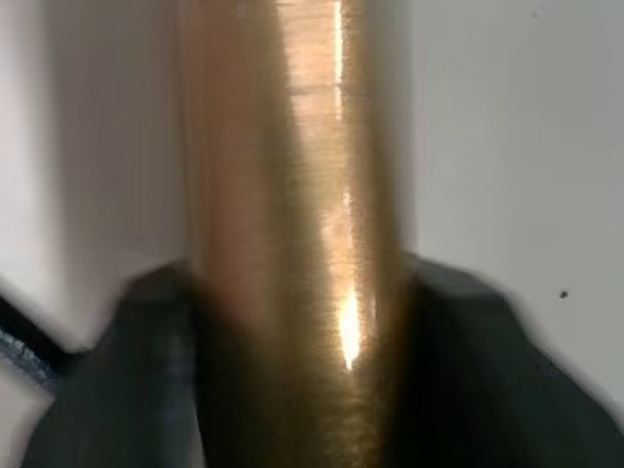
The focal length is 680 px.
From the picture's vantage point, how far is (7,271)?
95 millimetres

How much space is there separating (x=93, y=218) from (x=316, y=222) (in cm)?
3.9

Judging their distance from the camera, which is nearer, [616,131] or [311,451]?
[311,451]

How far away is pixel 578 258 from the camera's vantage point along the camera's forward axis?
10.8 cm

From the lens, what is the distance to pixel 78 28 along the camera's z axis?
0.090 m

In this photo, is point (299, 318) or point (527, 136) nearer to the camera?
point (299, 318)

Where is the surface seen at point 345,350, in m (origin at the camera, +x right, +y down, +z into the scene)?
(0.003, 0.013, 0.075)

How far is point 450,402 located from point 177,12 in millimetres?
51

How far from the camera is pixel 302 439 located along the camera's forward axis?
0.247ft

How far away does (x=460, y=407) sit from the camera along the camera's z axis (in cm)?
6.9

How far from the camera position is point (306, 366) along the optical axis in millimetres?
74

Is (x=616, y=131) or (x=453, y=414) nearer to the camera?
(x=453, y=414)

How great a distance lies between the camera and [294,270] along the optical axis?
0.241ft

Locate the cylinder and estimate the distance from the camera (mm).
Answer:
[299,312], 74 mm

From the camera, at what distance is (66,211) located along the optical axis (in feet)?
0.310

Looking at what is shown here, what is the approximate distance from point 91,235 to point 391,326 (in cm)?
4.6

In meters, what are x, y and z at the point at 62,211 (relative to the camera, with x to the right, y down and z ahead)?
(-0.036, -0.003, 0.095)

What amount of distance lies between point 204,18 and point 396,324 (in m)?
0.040
